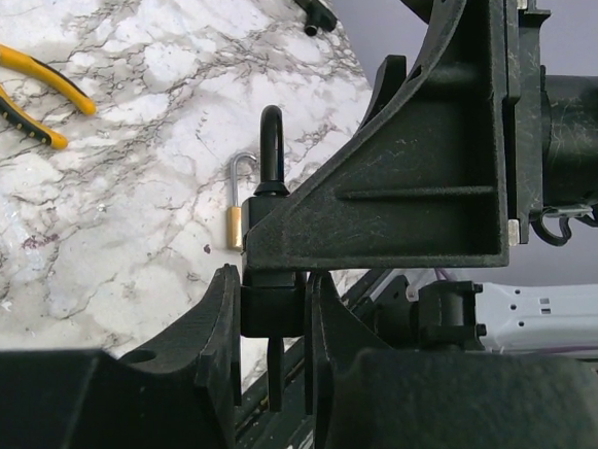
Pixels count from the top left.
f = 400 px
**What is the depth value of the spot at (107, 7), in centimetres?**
39.2 cm.

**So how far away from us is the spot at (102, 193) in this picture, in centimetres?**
34.4 cm.

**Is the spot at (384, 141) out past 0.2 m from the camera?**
Nope.

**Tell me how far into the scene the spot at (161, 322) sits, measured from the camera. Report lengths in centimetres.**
35.1 cm.

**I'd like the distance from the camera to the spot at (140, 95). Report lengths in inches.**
15.5 in.

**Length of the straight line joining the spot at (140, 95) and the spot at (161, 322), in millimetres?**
219 mm.

